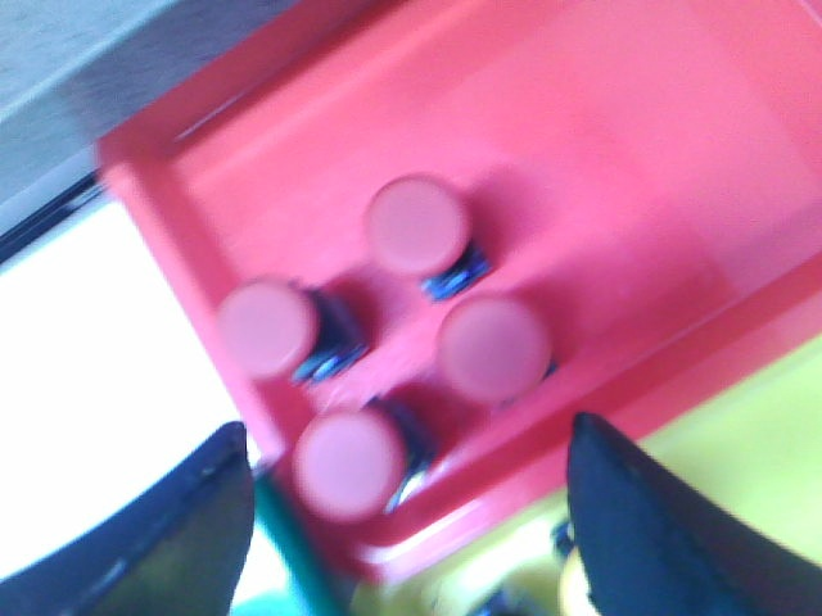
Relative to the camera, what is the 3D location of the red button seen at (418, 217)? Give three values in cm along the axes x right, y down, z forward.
(0.4, -2.6, 22.1)

